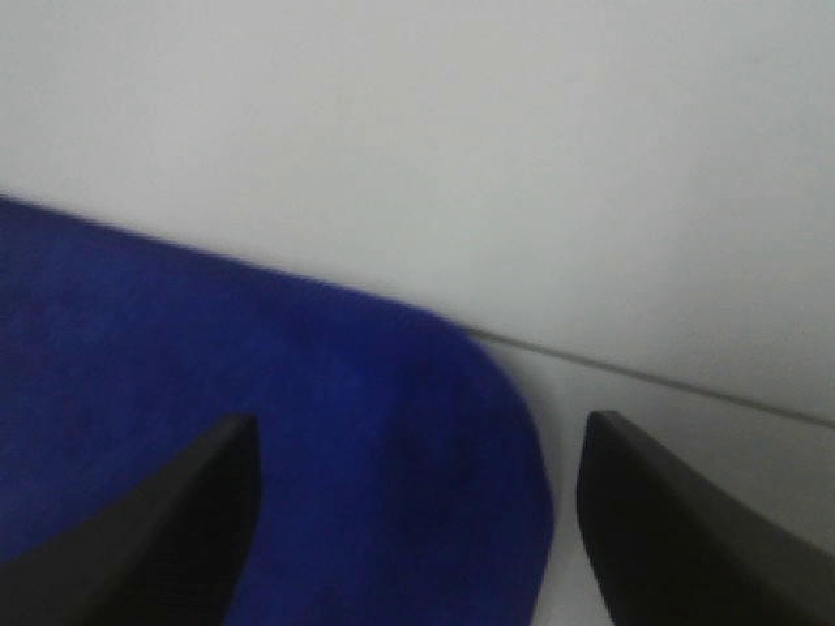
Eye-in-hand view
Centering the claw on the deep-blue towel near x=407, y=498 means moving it 0 centimeters to the left and 5 centimeters down.
